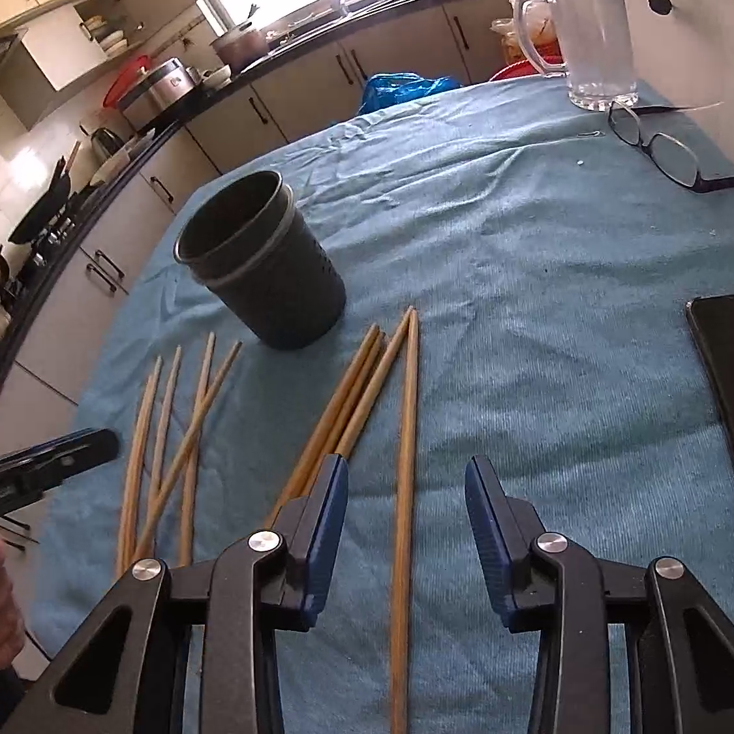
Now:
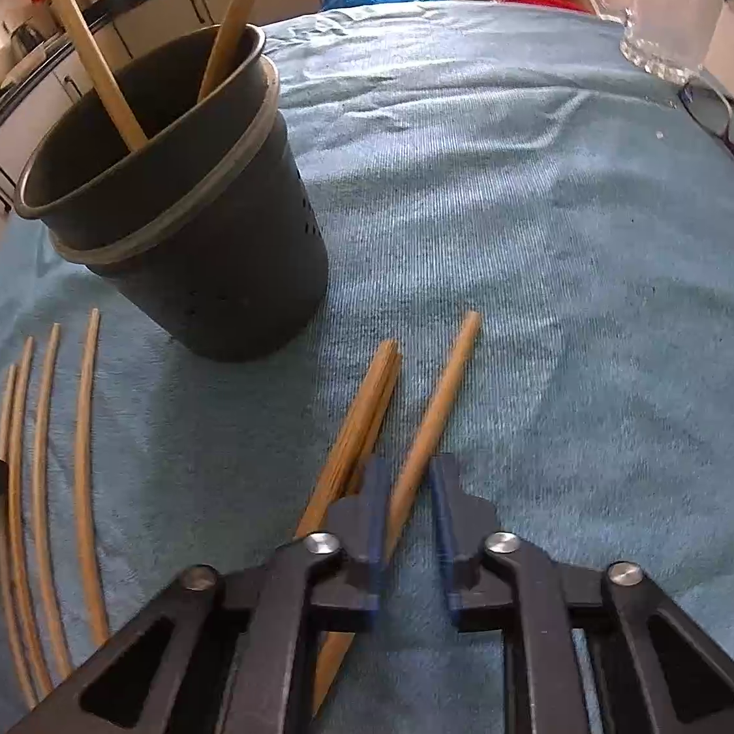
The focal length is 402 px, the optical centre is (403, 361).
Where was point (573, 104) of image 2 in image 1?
[509, 161]
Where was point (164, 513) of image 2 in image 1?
[245, 435]
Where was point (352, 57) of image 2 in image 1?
[368, 157]
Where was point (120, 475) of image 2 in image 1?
[220, 420]
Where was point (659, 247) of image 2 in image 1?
[557, 243]
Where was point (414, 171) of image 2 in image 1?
[397, 233]
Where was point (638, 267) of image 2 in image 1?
[536, 259]
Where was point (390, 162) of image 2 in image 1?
[383, 229]
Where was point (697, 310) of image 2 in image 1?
[583, 277]
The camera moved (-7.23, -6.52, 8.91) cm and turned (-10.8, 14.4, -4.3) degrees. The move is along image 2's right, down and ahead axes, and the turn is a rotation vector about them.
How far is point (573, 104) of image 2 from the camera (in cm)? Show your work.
In image 1: (509, 161)
Lens distortion: too large to triangulate
Depth ≈ 19.6 cm
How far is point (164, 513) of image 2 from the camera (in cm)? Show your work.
In image 1: (245, 435)
Lens distortion: too large to triangulate
Depth ≈ 12.9 cm
